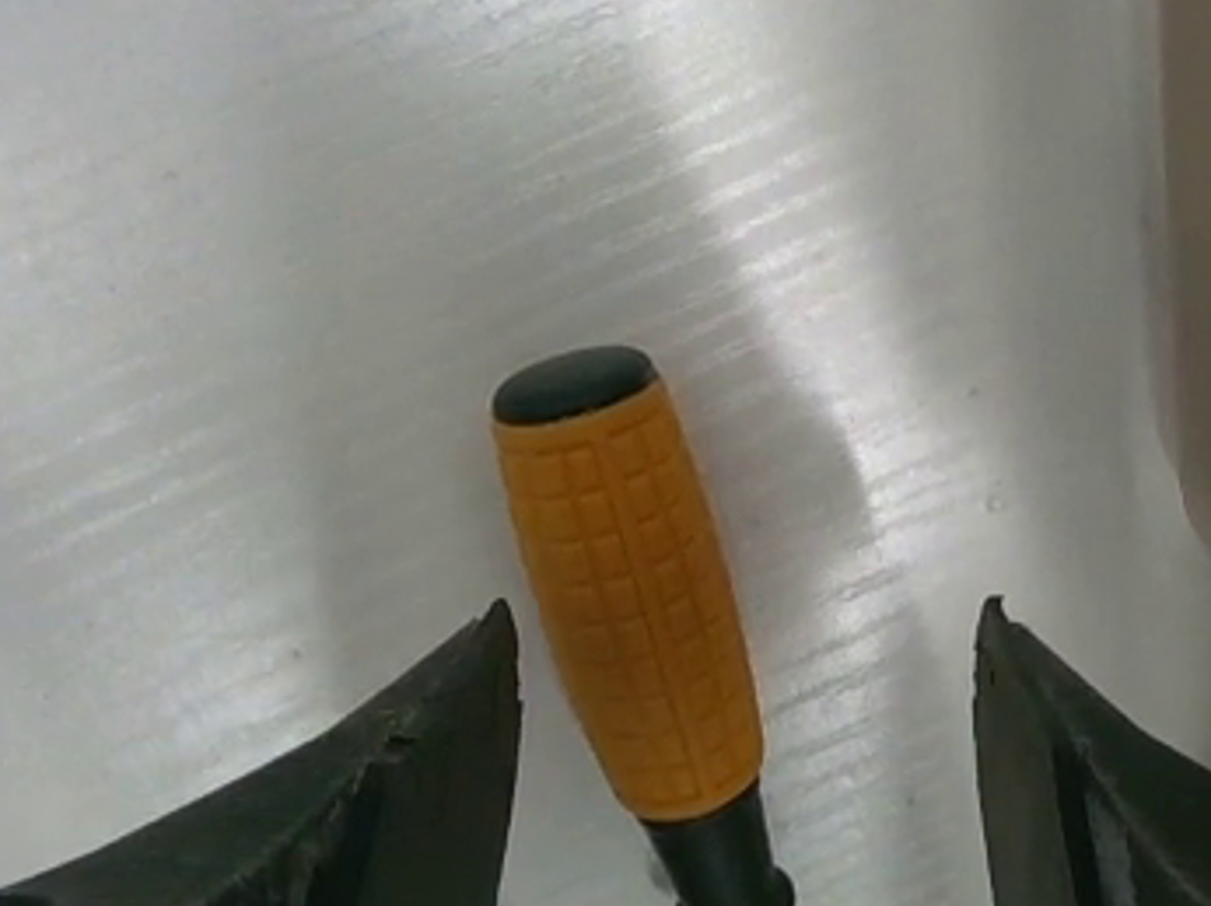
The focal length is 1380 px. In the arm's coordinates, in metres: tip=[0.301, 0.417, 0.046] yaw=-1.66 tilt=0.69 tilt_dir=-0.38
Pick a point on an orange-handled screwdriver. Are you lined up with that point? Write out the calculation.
Orange-handled screwdriver: at (624, 589)
Going straight down, the gripper lands at: (727, 622)
Offset right in the image ≈ -0.013 m
Offset up in the image ≈ 0.006 m
Image right, in the arm's axes = (cos(yaw), sin(yaw)) = (cos(-1.66), sin(-1.66)) = (-0.089, -0.996)
Image up, in the arm's axes = (-sin(yaw), cos(yaw)) = (0.996, -0.089)
Move = offset right · image right + offset up · image up = -0.013 · (-0.089, -0.996) + 0.006 · (0.996, -0.089) = (0.007, 0.012) m
Goal = tip + move = (0.301, 0.417) + (0.007, 0.012) = (0.308, 0.429) m
Distance to move = √(0.007² + 0.012²) = 0.014 m
Lined up (within 0.02 m)? 0.014 < 0.02, so yes
